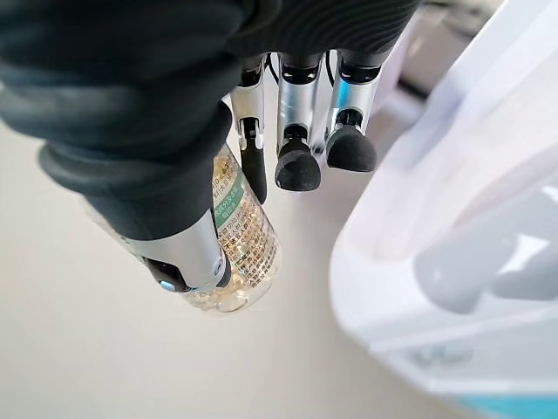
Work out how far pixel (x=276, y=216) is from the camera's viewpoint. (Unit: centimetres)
About 66.1 centimetres.
